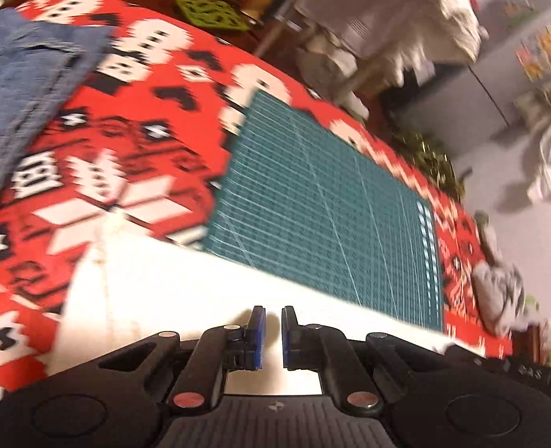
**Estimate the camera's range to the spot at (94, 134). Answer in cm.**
Close to 17.2cm.

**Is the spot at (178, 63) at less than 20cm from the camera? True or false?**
False.

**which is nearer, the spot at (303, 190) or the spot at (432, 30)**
I'd say the spot at (303, 190).

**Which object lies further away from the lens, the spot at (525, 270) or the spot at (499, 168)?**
The spot at (499, 168) is more distant.

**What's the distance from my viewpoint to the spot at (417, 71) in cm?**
I'd say 131.9cm.

